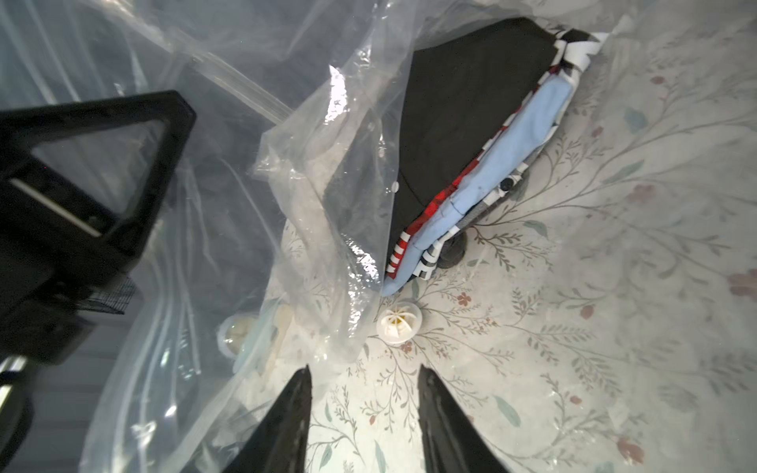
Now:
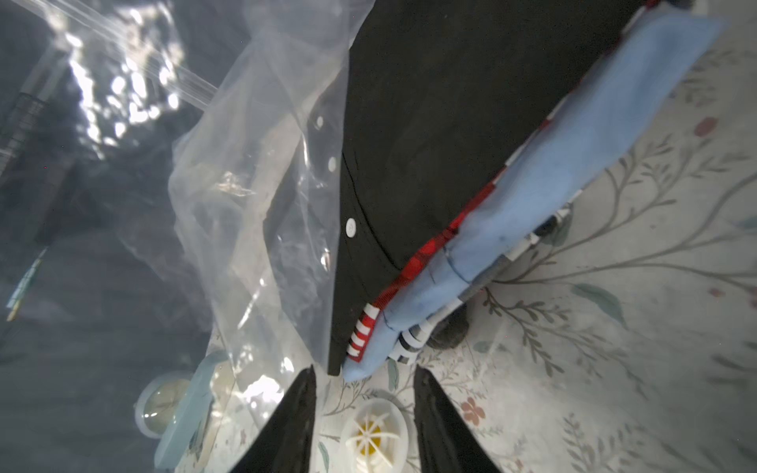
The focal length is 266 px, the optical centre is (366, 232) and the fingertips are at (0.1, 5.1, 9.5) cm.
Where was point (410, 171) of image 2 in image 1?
[431, 153]
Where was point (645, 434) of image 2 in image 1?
[549, 289]
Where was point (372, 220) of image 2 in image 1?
[409, 181]
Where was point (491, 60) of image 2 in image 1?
[478, 94]
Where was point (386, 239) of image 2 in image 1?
[417, 190]
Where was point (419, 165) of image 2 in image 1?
[437, 150]
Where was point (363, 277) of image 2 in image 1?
[403, 213]
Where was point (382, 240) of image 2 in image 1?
[415, 191]
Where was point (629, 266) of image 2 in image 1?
[553, 208]
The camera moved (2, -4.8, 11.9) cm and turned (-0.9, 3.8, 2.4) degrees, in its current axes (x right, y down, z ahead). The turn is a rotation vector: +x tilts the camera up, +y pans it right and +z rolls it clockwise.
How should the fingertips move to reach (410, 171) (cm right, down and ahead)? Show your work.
Same point in image 1: (431, 153)
Lens distortion: small, but non-square pixels can throw off triangulation
Depth by eye ≈ 15.2 cm
Right of the camera ≈ 2.5 cm
Down from the camera ≈ -3.2 cm
Offset = (right, down, depth) - fingertips = (2.5, -3.2, 15.2) - (0.1, 5.1, 9.5) = (2.4, -8.3, 5.7) cm
Would the fingertips close on that exact spot? no
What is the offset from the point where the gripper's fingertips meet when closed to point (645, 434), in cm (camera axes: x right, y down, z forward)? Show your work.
Same point in image 1: (549, 289)
Lens distortion: small
With the camera's turn undone = (549, 289) rotated by (0.9, -3.8, -2.4) degrees = (526, 275)
Parallax in y = 275 - 434 = -159 px
Pixels from centre = 275 - 232 = 43 px
Depth = (focal length * move down - pixels from centre * move ahead) / parallax = (266 * (-4.8) - 43 * 11.9) / (-159) = (-1276.8 - 511.7) / (-159) = -1788.5 / (-159) = 11.2 cm
Right of the camera ≈ 11.8 cm
Down from the camera ≈ 7.9 cm
Offset = (right, down, depth) - fingertips = (11.8, 7.9, 11.2) - (0.1, 5.1, 9.5) = (11.7, 2.8, 1.7) cm
Would the fingertips close on that exact spot? no
